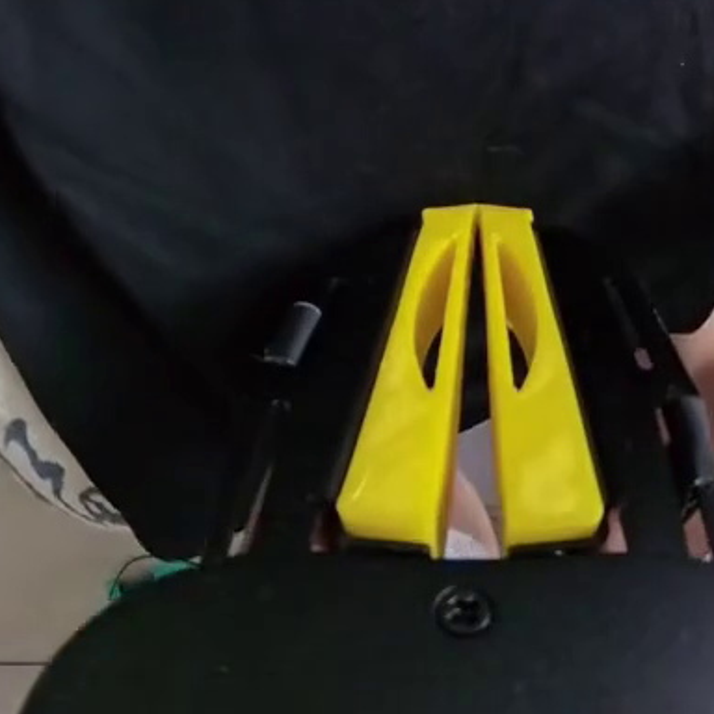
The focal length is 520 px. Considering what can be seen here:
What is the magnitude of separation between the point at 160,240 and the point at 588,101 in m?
0.181

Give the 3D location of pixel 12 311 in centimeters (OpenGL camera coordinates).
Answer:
(-16.1, 1.0, -22.2)

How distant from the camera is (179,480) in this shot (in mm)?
279

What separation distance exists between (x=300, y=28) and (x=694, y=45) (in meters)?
0.172

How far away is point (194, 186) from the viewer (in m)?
0.186

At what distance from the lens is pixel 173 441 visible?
0.263 m

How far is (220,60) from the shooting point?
16.0cm

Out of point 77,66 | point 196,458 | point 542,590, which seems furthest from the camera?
point 196,458

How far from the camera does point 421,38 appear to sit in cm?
16.0

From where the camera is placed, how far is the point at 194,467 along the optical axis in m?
0.274

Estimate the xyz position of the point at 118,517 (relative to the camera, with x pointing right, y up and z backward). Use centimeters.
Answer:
(-15.7, -11.1, -33.2)

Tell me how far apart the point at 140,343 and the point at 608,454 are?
209 mm

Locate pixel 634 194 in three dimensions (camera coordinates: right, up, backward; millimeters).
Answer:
(125, 70, -205)

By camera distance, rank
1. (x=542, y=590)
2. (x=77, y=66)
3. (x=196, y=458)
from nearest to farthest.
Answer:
(x=542, y=590) → (x=77, y=66) → (x=196, y=458)

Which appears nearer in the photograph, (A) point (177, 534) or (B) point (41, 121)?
(B) point (41, 121)

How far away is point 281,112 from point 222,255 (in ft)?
0.199

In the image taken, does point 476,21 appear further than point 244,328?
No

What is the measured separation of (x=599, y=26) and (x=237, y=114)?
0.481 feet

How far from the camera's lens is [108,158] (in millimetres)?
176

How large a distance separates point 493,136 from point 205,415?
185 mm

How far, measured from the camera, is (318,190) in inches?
7.54

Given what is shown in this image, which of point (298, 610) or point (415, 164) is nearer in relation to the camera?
point (298, 610)

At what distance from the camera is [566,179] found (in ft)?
0.650
